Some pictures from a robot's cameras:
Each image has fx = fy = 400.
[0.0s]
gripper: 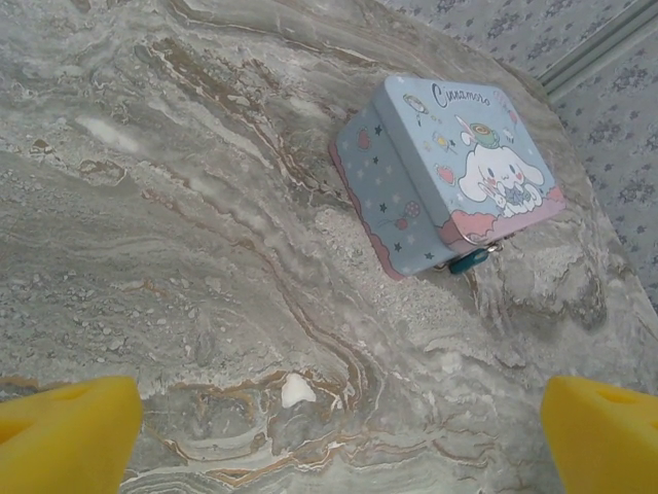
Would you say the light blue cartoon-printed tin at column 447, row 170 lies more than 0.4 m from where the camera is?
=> no
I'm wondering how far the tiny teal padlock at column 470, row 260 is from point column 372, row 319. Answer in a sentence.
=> The actual distance between point column 372, row 319 and the tiny teal padlock at column 470, row 260 is close to 0.109 m.
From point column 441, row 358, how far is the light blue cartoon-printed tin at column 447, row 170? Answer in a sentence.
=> The estimated distance from the light blue cartoon-printed tin at column 447, row 170 to point column 441, row 358 is 0.137 m.
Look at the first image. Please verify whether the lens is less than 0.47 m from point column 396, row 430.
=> yes
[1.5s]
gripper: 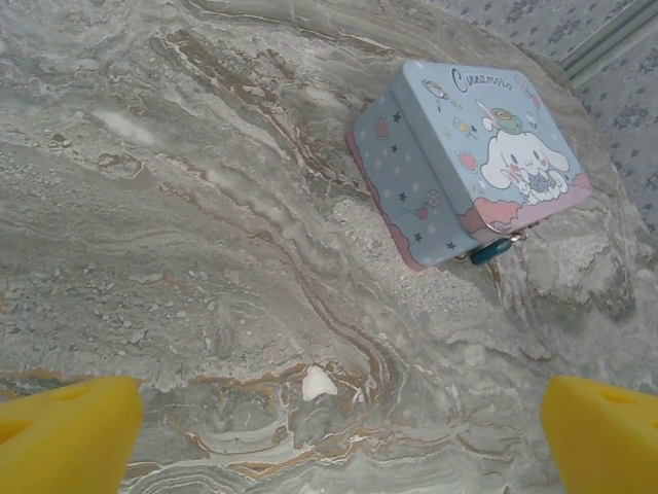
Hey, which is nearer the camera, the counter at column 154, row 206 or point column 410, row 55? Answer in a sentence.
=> The counter at column 154, row 206 and point column 410, row 55 differ in depth, and the closer of them is the counter at column 154, row 206.
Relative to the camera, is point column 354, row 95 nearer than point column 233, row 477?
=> no
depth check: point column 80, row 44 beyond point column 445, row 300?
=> no
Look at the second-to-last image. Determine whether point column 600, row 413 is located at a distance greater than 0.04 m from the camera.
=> yes
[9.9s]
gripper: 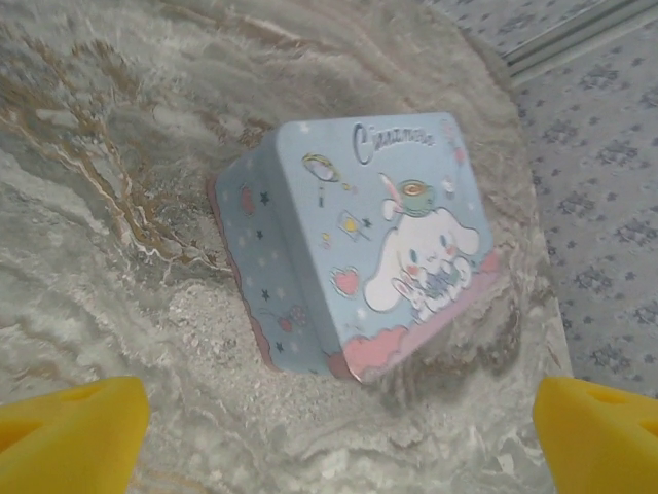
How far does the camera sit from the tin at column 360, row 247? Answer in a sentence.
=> The distance between the lens and the tin at column 360, row 247 is 0.201 m.
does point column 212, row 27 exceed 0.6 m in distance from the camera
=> no
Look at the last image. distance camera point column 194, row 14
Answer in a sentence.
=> The z-distance from the camera to point column 194, row 14 is 0.249 m.
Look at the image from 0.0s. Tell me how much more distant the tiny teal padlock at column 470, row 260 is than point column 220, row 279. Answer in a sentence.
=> Relative to the camera, the tiny teal padlock at column 470, row 260 is deeper than point column 220, row 279 by 0.105 m.
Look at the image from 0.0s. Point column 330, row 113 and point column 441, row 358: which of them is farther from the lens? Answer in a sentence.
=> Of point column 330, row 113 and point column 441, row 358, the one with the larger depth is point column 330, row 113.
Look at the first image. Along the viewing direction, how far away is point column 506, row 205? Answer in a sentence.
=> From the lens, point column 506, row 205 is about 0.290 m away.
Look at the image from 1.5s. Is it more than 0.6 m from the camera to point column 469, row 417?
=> no
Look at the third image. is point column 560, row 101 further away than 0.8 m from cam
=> no
